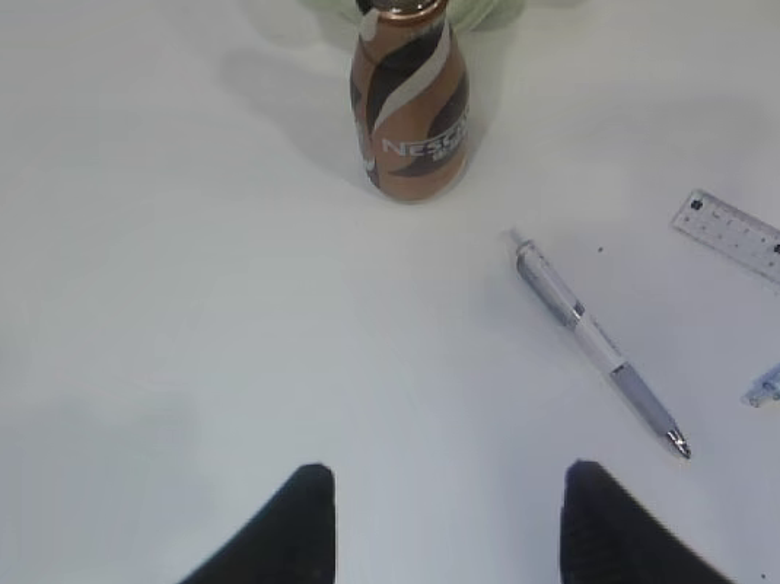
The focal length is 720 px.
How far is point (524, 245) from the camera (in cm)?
38.9
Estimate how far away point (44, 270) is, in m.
0.39
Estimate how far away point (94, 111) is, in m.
0.42
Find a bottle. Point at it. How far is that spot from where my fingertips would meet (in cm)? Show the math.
Where the fingertips would meet: pixel (449, 514), depth ~ 12.0 cm
Bottle: pixel (410, 88), depth ~ 30.9 cm
Forward = object depth - fingertip depth = 30.9 - 12.0 = 18.9 cm
Right of the fingertips ~ -1.3 cm
Down from the fingertips ~ -13.4 cm
Distance = sqrt(forward**2 + right**2 + down**2) = sqrt(18.9**2 + (-1.3)**2 + (-13.4)**2) = 23.2 cm
